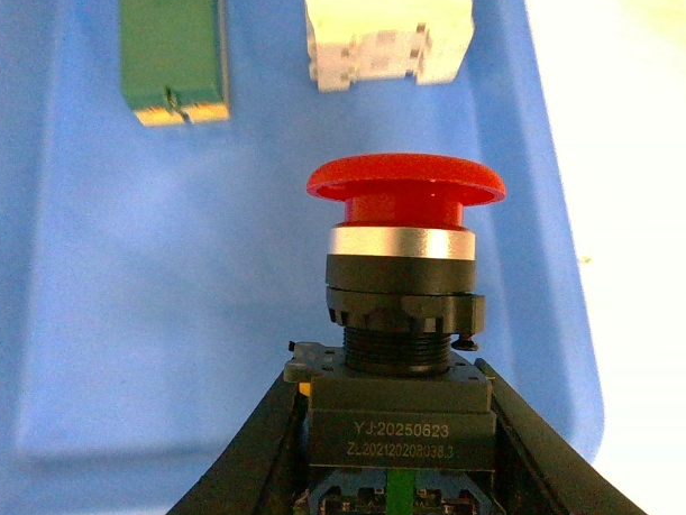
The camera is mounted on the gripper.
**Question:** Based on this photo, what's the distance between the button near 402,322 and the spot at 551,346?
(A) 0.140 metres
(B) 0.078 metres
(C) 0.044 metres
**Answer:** (A) 0.140 metres

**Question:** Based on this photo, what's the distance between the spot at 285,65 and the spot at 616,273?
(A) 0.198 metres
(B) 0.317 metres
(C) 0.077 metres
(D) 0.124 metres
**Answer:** (A) 0.198 metres

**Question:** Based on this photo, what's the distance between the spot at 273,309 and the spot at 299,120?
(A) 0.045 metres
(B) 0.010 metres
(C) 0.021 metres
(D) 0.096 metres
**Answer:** (D) 0.096 metres

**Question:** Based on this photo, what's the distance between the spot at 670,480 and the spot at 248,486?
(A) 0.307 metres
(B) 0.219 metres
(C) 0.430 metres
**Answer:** (B) 0.219 metres

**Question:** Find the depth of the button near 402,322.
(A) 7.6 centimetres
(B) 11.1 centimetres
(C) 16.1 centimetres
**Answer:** (A) 7.6 centimetres

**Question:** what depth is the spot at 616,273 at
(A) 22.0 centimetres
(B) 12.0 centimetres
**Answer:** (A) 22.0 centimetres

